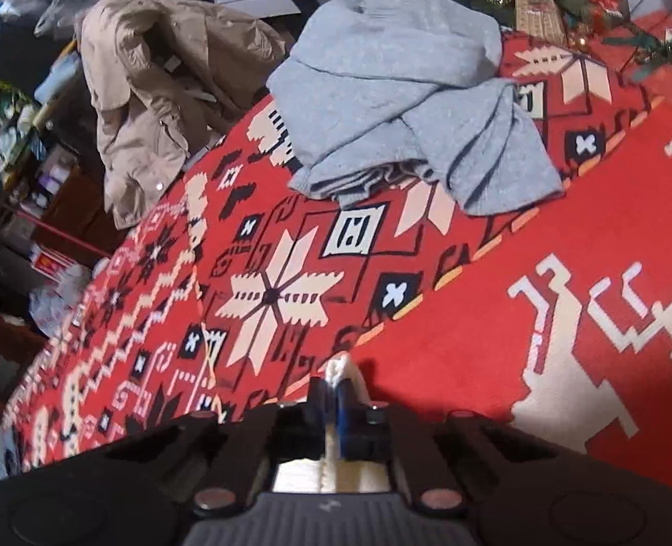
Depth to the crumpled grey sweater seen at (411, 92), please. It's about 21.3 cm away.
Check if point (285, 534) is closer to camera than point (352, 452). Yep
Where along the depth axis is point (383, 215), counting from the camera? Looks like 21.7 cm.
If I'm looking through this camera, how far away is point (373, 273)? Close to 20.2 cm.
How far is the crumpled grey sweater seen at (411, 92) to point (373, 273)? Just about 11.3 cm.
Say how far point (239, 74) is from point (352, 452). Estimated: 94.1 cm.
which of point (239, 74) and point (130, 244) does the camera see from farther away Farther: point (239, 74)
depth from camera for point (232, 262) The camera is 28.0 cm from point (232, 262).
